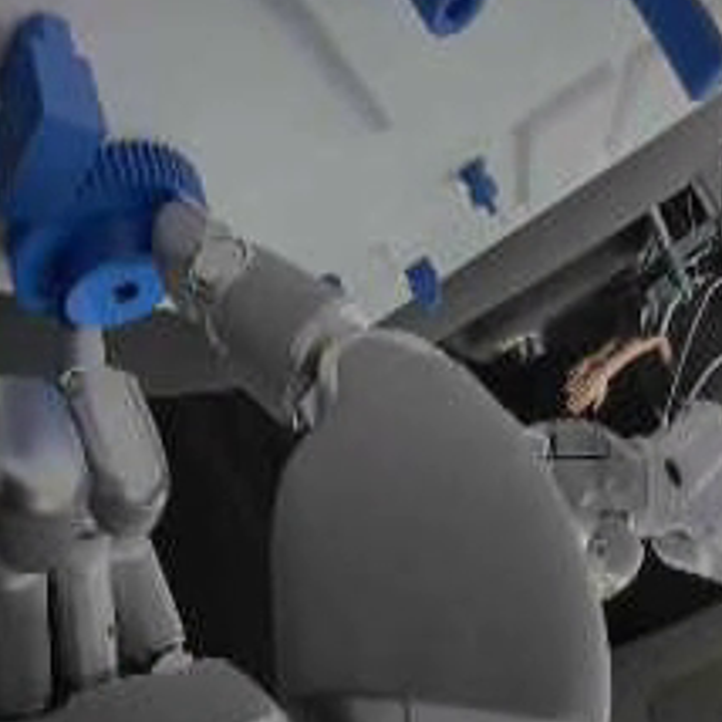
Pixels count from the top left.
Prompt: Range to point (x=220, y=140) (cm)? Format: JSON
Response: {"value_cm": 11.5}

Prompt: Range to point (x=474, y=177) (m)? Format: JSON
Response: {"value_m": 0.211}

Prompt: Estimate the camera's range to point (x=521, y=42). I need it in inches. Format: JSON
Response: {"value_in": 5.3}

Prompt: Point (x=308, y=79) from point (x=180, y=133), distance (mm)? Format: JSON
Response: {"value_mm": 36}

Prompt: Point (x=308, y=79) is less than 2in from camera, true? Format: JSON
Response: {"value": false}

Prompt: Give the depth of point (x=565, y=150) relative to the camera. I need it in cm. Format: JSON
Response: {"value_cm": 24.0}

